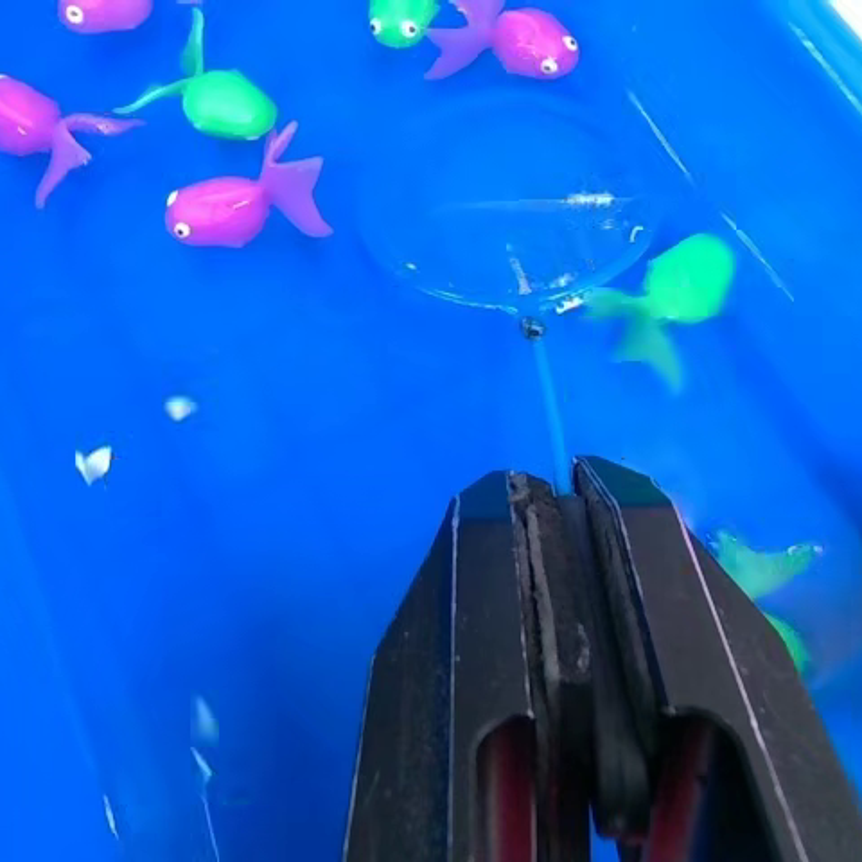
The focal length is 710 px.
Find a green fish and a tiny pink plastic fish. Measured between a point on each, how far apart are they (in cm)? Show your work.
Green fish: pixel (688, 279), depth ~ 16.6 cm
Tiny pink plastic fish: pixel (221, 211), depth ~ 17.1 cm
Gap across the image ~ 11.4 cm
Depth gap = 17.1 - 16.6 = 0.5 cm
Straight-line distance = sqrt(gap across the image**2 + depth gap**2) = sqrt(11.4**2 + 0.5**2) = 11.4 cm
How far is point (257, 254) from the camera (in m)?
0.18
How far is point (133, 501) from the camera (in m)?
0.16
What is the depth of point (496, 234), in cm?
16.8
